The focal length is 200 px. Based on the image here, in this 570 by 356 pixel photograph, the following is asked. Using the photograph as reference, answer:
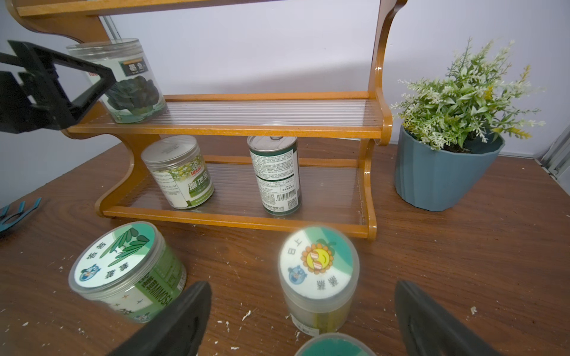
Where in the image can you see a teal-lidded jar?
(333, 347)

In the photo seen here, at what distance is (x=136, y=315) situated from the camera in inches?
9.15

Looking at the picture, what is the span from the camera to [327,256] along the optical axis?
0.701 ft

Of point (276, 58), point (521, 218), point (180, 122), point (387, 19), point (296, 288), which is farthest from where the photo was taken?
point (276, 58)

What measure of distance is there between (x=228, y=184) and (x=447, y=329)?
0.413 meters

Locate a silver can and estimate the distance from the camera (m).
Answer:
(275, 175), 0.298 m

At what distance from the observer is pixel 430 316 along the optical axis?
2.71 inches

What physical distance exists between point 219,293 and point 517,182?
0.586 meters

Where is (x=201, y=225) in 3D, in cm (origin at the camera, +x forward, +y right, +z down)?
(36.5, -17.0, 7.9)

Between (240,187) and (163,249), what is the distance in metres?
0.191

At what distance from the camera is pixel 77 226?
383mm

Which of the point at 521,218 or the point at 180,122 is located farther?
the point at 521,218

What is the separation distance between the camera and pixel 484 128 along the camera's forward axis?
0.882ft

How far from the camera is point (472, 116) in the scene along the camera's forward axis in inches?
10.46

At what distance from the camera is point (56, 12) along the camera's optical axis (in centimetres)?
26.3

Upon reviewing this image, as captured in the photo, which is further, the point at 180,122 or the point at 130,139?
the point at 130,139

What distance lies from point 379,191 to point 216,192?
0.332 metres

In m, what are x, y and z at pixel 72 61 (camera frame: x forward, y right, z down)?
(0.213, -0.237, -0.117)

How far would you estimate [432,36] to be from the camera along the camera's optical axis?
15.93 inches
